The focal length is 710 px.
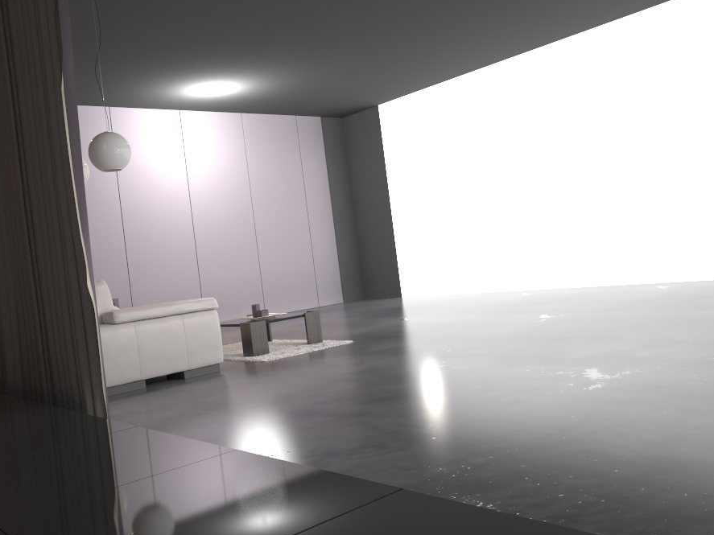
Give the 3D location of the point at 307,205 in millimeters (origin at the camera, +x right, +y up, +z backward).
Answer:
(-776, 964, -11033)

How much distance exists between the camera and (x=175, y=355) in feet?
15.9

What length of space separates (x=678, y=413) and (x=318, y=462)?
4.21 ft

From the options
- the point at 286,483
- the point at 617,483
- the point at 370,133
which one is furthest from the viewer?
the point at 370,133

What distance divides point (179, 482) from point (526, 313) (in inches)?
216

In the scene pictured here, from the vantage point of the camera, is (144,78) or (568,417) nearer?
(568,417)

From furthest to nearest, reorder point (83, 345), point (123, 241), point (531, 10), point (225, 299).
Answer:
point (225, 299) → point (123, 241) → point (531, 10) → point (83, 345)

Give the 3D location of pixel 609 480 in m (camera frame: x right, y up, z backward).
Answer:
(0.69, -0.58, -1.98)

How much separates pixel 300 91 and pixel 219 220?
2.14 meters

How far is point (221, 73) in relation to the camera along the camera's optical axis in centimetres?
817

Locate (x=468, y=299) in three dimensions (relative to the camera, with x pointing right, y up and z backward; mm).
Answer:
(1393, -399, -8938)

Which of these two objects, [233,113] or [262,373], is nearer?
[262,373]

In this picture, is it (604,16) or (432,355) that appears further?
(604,16)

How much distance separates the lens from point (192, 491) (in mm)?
1303

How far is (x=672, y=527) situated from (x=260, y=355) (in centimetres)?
427

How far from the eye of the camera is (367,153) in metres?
11.3

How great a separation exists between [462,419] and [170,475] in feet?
5.38

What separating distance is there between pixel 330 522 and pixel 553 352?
333 cm

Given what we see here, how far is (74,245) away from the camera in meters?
2.56

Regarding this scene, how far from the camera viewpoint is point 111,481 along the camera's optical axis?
1.44 m

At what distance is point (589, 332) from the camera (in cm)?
483

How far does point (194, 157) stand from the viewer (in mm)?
9784

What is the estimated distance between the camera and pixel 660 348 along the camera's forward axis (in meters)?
3.91
